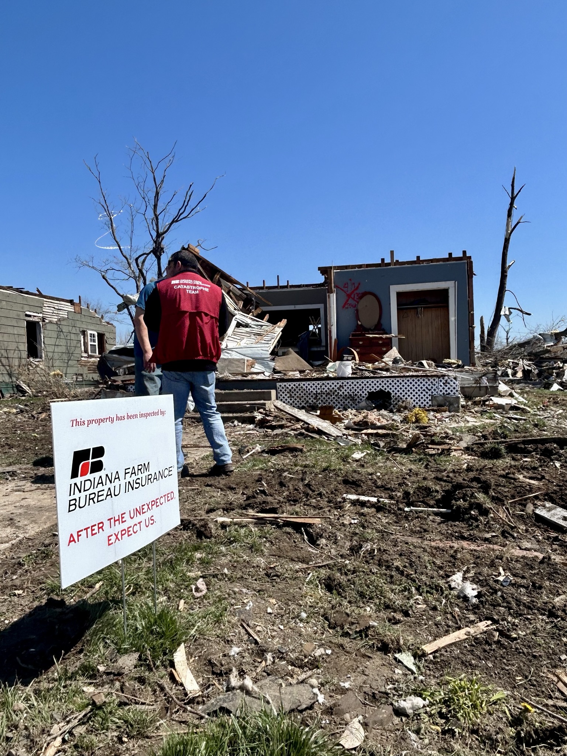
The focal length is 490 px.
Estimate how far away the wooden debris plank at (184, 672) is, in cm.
213.5
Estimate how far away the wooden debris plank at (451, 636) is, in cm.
241.4
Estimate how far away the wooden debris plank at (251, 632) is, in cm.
242.0
